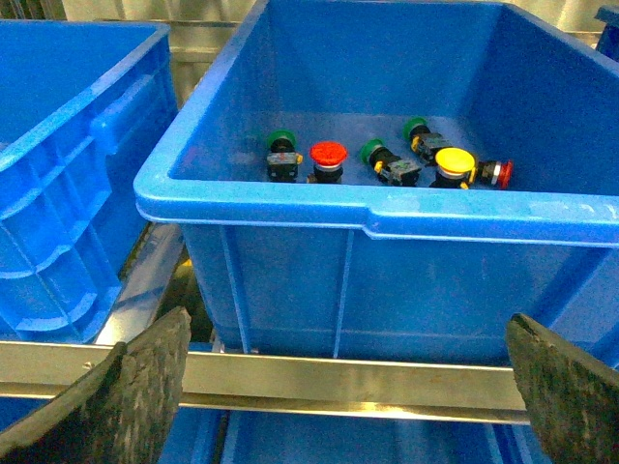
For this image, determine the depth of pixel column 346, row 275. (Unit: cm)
It's roughly 22.0 centimeters from the lens.
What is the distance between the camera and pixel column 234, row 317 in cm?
I'd say 26.0 centimeters.
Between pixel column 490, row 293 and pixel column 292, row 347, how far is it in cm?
Just about 14.1 centimeters.
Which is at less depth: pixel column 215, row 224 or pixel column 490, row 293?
Pixel column 215, row 224 is the nearer one.
